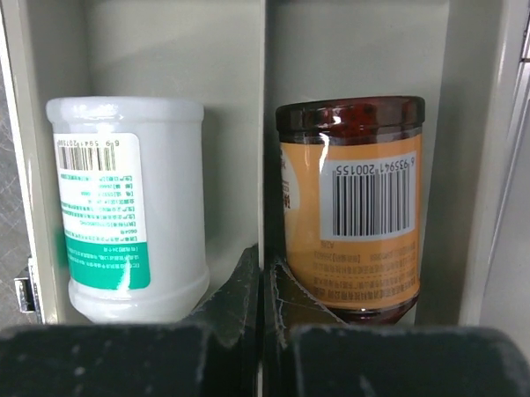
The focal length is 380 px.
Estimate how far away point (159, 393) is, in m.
0.031
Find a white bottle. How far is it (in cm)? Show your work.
Position in the image: (127, 138)
Opposite edges: (62, 211), (202, 207)
Size in the image = sqrt((202 - 62)^2 + (211 - 207)^2) = 140 px
True size ≈ 4.1 cm
Distance = focal length * true size / size in the image = 380 * 4.1 / 140 = 11.1 cm
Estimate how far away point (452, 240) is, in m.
0.143
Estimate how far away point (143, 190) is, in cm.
10.7
